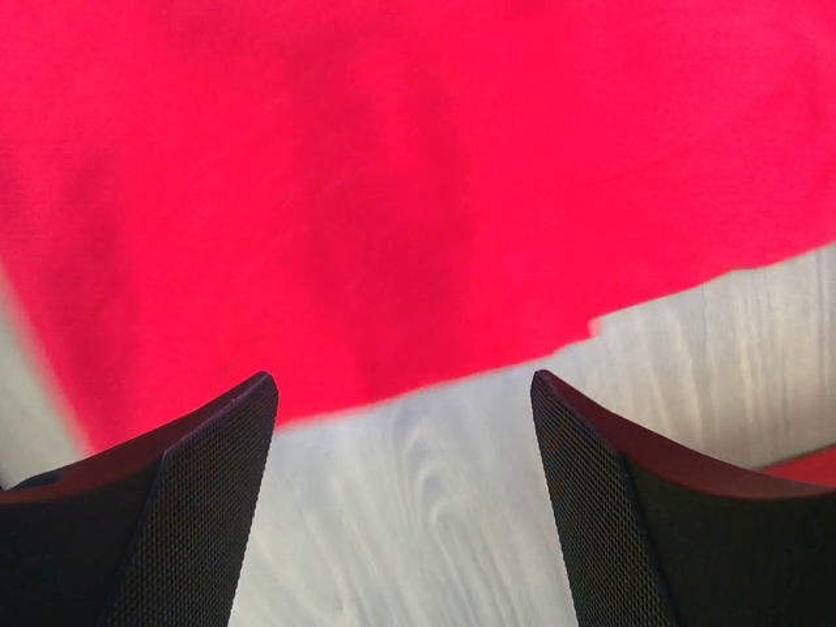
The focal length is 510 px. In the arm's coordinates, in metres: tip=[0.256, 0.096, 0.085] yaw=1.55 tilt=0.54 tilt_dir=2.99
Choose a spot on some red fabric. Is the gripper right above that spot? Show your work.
Red fabric: at (367, 201)
Where the gripper would land: (394, 305)
Offset right in the image ≈ -0.009 m
Offset up in the image ≈ 0.044 m
Image right, in the arm's axes = (cos(yaw), sin(yaw)) = (cos(1.55), sin(1.55)) = (0.021, 1.000)
Image up, in the arm's axes = (-sin(yaw), cos(yaw)) = (-1.000, 0.021)
Move = offset right × image right + offset up × image up = -0.009 × (0.021, 1.000) + 0.044 × (-1.000, 0.021) = (-0.044, -0.008) m
Target = tip + move = (0.256, 0.096) + (-0.044, -0.008) = (0.212, 0.088) m
Distance to move = √((-0.044)² + (-0.008)²) = 0.045 m
Lined up (within 0.02 m)? 0.045 ≥ 0.02, so no
